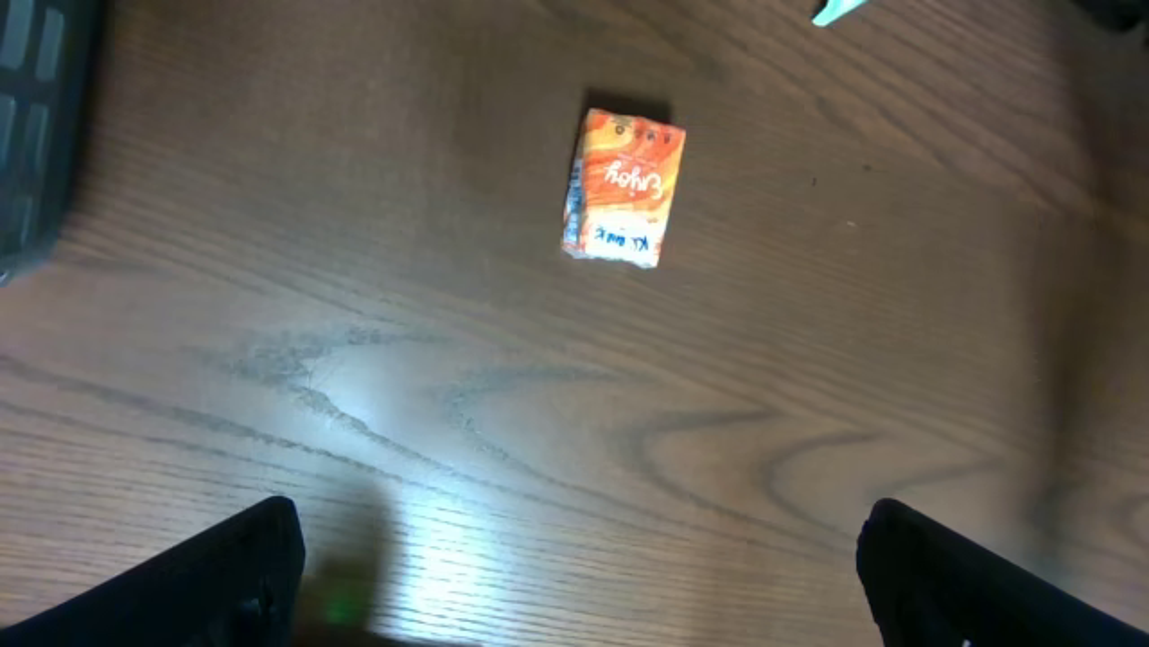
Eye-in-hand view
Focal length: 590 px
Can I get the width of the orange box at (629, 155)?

Around 5.4 centimetres across.

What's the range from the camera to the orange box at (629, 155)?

The camera is 29.8 centimetres from the orange box at (629, 155).

